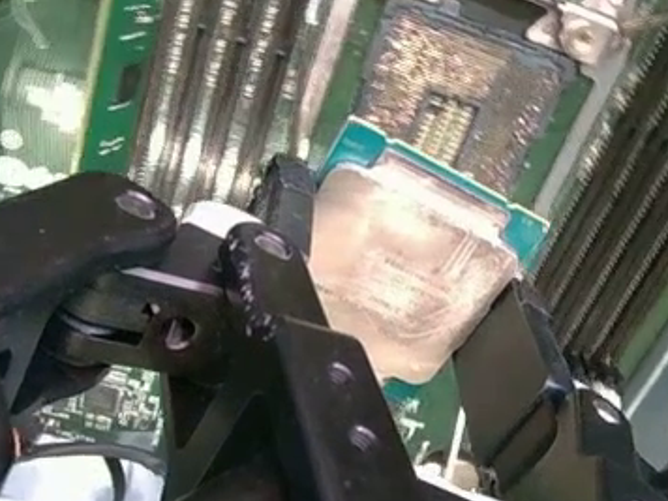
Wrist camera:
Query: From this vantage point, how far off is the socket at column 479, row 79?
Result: Somewhere near 0.195 m.
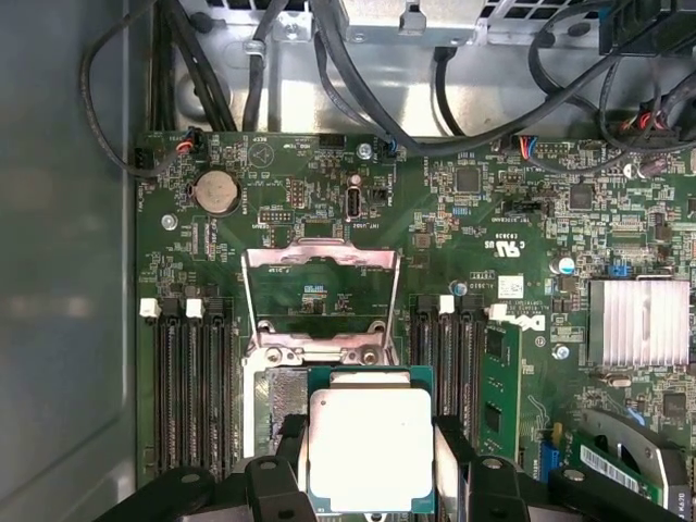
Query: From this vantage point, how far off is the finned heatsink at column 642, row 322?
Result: Somewhere near 0.209 m.
